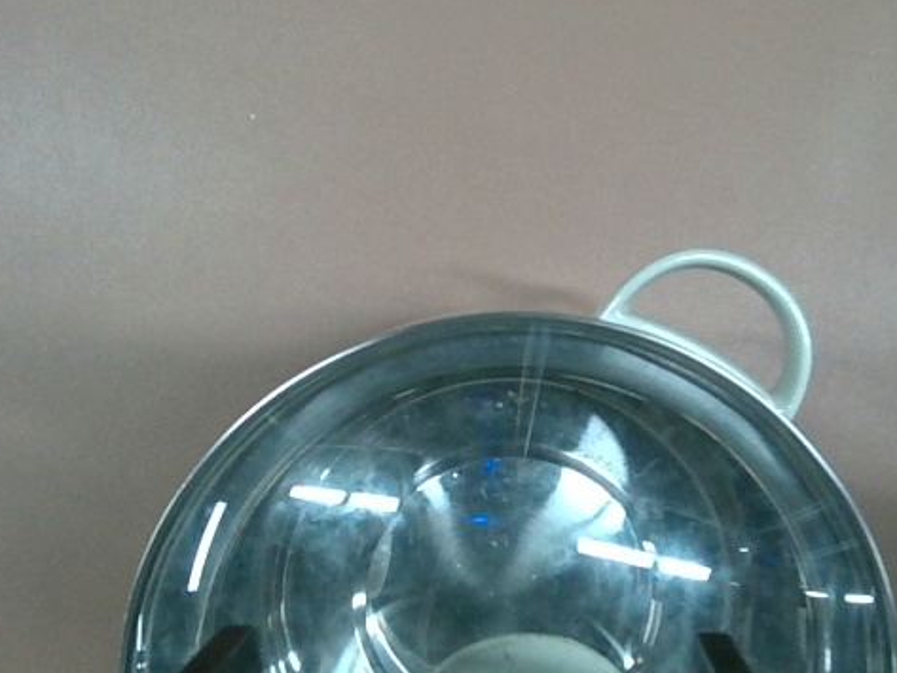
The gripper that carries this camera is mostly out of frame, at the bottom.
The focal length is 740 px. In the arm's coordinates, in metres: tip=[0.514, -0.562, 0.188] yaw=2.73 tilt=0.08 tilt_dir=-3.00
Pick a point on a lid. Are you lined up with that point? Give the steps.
Lid: pixel (469, 480)
Spot straight below the gripper: (477, 502)
Error right in the image ≈ -0.003 m
Error up in the image ≈ 0.023 m
Image right, in the arm's axes = (cos(yaw), sin(yaw)) = (cos(2.73), sin(2.73)) = (-0.916, 0.400)
Image up, in the arm's axes = (-sin(yaw), cos(yaw)) = (-0.400, -0.916)
Move = error right * image right + error up * image up = -0.003 * (-0.916, 0.400) + 0.023 * (-0.400, -0.916) = (-0.006, -0.022) m
Target = tip + move = (0.514, -0.562) + (-0.006, -0.022) = (0.508, -0.584) m
Distance to move = sqrt((-0.006)^2 + (-0.022)^2) = 0.023 m
Lined up (within 0.02 m)? 0.023 >= 0.02, so no
